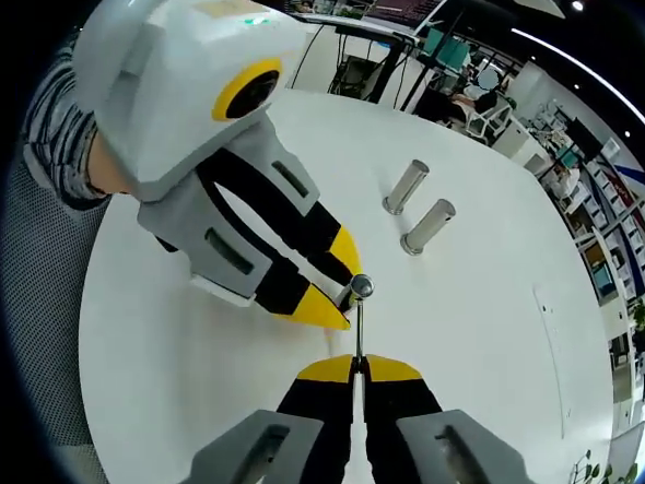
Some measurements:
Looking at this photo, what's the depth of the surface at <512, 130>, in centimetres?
208.6 cm
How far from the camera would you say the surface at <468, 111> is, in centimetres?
166.1 cm
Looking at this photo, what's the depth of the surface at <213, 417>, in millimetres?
108 mm
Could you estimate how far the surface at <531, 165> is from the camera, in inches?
87.7 in
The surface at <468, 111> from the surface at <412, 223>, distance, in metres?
2.289 m
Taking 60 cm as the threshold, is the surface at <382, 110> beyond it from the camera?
no
